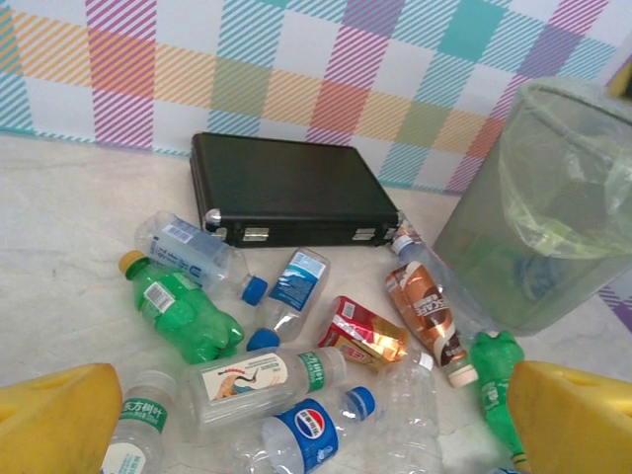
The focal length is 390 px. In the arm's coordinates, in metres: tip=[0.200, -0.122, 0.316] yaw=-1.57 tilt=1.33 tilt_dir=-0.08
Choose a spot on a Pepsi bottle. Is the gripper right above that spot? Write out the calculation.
Pepsi bottle: at (306, 434)
Spot straight below the gripper: below the image
Offset right in the image ≈ 0.073 m
Offset up in the image ≈ 0.091 m
Image right, in the arm's axes = (cos(yaw), sin(yaw)) = (cos(-1.57), sin(-1.57)) = (0.001, -1.000)
Image up, in the arm's axes = (-sin(yaw), cos(yaw)) = (1.000, 0.001)
Move = offset right × image right + offset up × image up = 0.073 × (0.001, -1.000) + 0.091 × (1.000, 0.001) = (0.091, -0.073) m
Goal = tip + move = (0.200, -0.122) + (0.091, -0.073) = (0.291, -0.195) m
Length of the move = √(0.091² + (-0.073)²) = 0.117 m
Lined up (within 0.02 m)? 0.117 ≥ 0.02, so no
